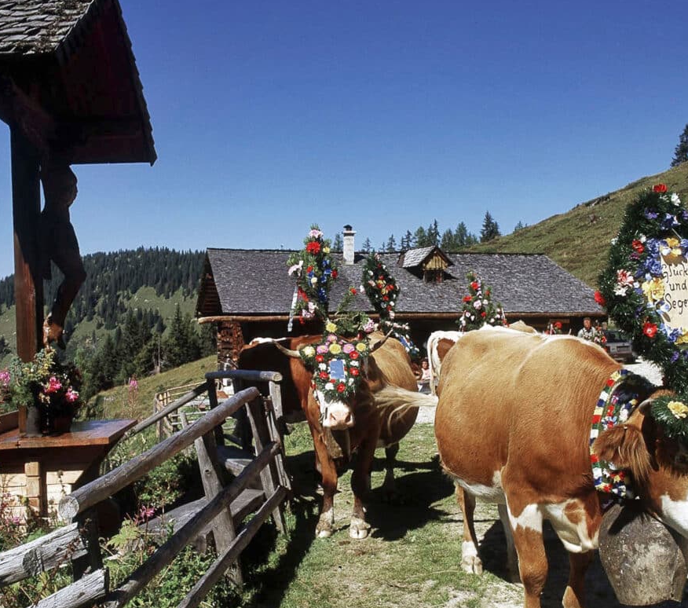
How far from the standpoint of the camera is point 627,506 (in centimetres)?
342

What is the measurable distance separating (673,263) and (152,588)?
4.01 m

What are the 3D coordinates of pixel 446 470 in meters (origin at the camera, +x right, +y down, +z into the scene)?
(0.87, 1.42, 5.22)

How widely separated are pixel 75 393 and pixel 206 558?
1.68m

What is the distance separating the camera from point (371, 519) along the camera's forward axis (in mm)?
7008

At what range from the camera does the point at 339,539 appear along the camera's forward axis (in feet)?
20.8

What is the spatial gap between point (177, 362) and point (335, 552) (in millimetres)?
67193

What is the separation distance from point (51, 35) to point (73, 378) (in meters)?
2.54

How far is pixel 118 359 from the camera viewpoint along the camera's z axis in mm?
76120

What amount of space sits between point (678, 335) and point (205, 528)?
358 centimetres

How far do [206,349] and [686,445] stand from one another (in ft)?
240

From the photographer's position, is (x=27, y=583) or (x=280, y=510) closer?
(x=27, y=583)

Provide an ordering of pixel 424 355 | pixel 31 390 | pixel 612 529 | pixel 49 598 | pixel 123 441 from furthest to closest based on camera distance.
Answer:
1. pixel 424 355
2. pixel 123 441
3. pixel 31 390
4. pixel 612 529
5. pixel 49 598

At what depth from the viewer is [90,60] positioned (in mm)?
5378

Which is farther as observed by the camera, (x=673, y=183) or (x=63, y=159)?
(x=673, y=183)

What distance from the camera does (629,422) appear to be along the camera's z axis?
3.34 meters

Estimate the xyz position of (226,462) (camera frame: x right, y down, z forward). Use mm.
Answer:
(-1338, 1803, 6904)

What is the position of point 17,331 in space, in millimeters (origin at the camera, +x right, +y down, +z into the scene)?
(-2507, 210, 4629)

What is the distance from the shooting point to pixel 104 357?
76080 mm

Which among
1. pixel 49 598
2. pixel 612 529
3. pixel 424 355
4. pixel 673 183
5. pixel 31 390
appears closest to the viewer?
pixel 49 598

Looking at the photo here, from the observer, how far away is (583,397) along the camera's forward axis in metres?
3.65

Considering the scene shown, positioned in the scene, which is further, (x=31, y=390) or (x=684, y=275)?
(x=31, y=390)

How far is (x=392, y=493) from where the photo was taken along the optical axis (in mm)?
7805
